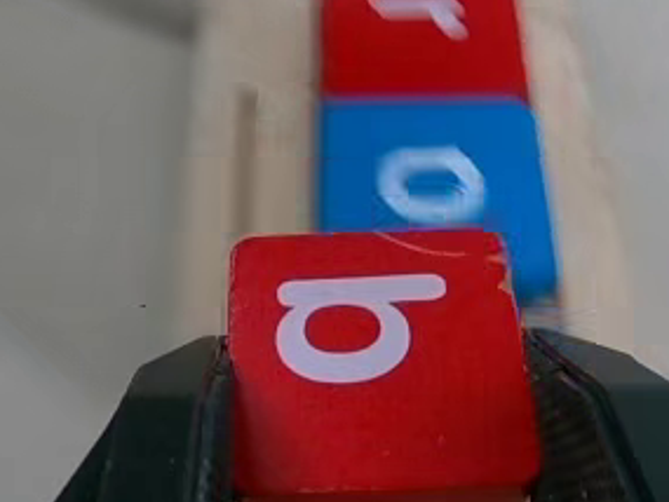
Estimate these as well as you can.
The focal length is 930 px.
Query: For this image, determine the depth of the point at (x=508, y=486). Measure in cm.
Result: 8.6 cm
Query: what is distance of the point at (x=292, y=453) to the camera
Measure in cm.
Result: 8.8 cm
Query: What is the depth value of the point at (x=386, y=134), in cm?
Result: 13.5 cm
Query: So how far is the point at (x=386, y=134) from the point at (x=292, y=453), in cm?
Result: 6.1 cm
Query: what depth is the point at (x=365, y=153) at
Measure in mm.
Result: 134 mm
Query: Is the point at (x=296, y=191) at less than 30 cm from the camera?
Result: Yes
